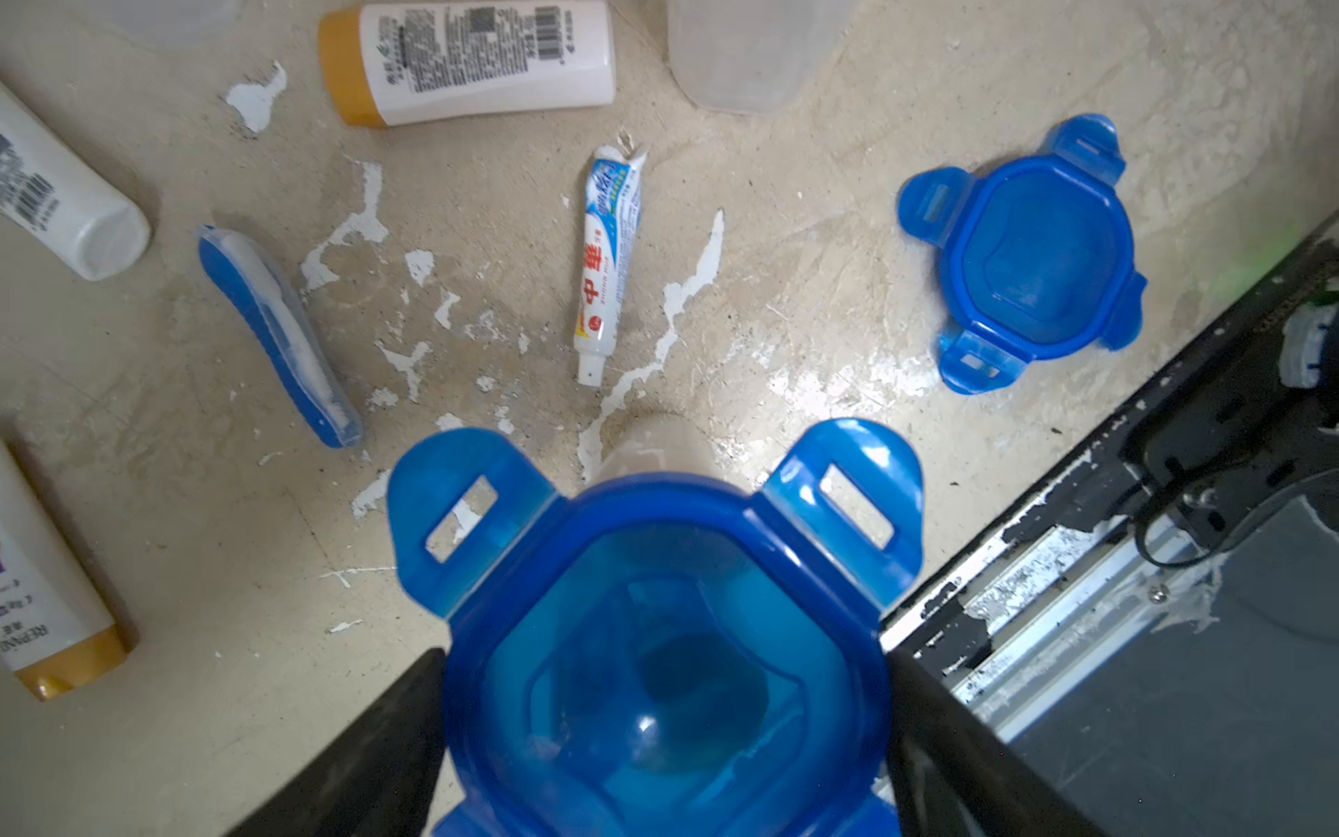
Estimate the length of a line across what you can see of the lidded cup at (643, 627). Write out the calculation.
True size ≈ 7.8 cm
Edges: (448, 627), (879, 627)
Size in pixels = 879 - 448 = 431 px
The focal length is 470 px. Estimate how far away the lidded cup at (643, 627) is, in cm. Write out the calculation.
Distance = focal length · true size / size in pixels = 470 · 7.8 / 431 = 8.5 cm
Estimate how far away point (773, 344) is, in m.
0.228
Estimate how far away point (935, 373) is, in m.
0.230
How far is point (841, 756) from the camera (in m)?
0.086
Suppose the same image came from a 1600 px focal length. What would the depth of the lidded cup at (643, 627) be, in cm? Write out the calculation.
Distance = focal length · true size / size in pixels = 1600 · 7.8 / 431 = 29.0 cm
